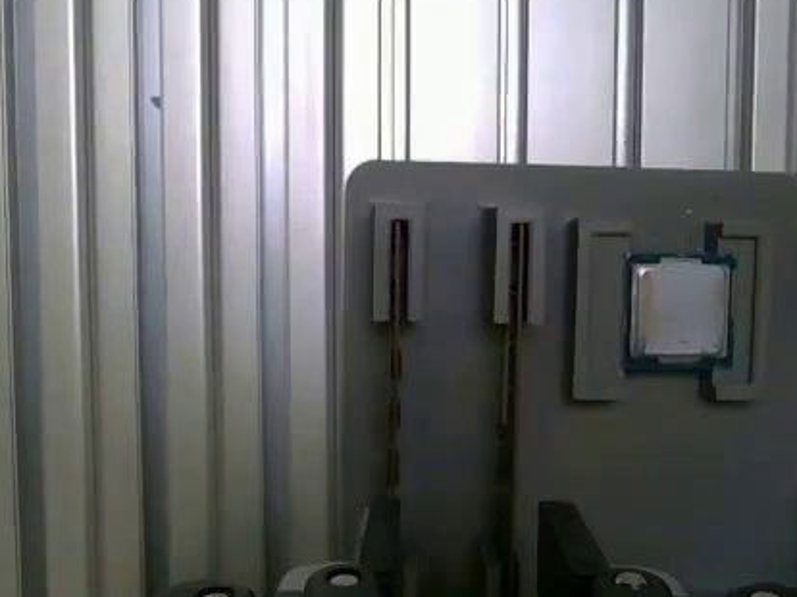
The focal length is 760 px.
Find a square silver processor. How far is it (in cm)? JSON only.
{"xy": [678, 293], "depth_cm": 23.9}
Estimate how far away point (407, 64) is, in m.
0.248
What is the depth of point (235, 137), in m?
0.246
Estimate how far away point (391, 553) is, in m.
0.126
